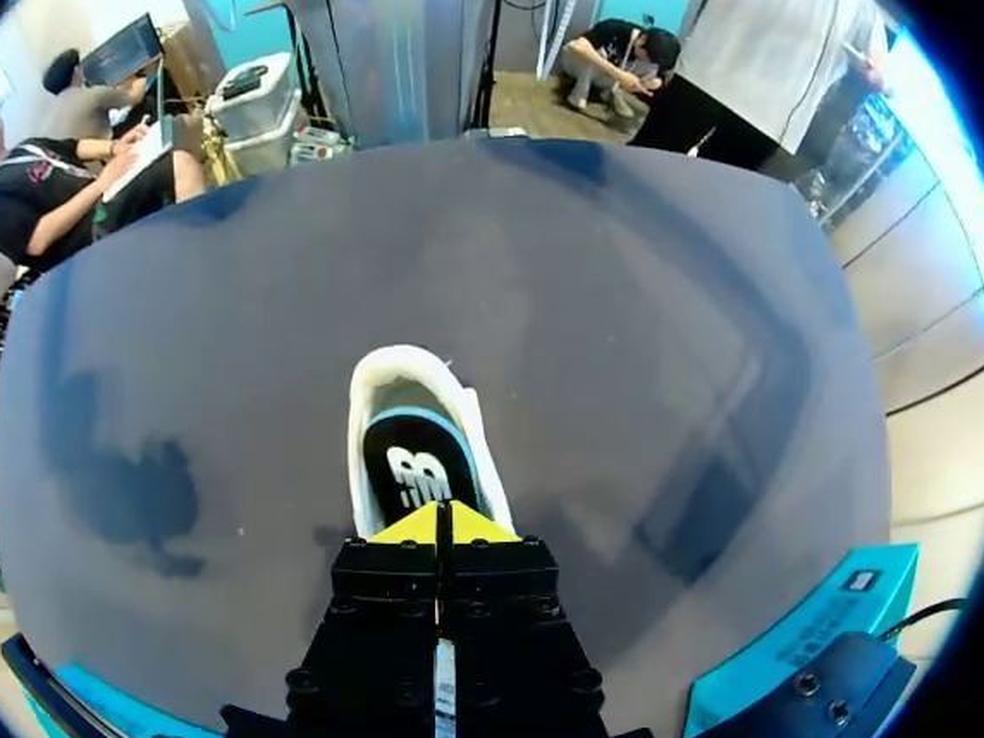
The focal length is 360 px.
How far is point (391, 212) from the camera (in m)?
0.34
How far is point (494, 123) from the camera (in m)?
1.48
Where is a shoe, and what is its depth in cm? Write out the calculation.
Location: (417, 451)
Endpoints: (347, 443), (483, 438)
Apparent span = √((483 − 347)² + (443 − 438)²) = 136 px
True span ≈ 7.2 cm
Depth = focal length × true span / apparent span = 360 × 7.2 / 136 = 19.1 cm
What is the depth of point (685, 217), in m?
0.35
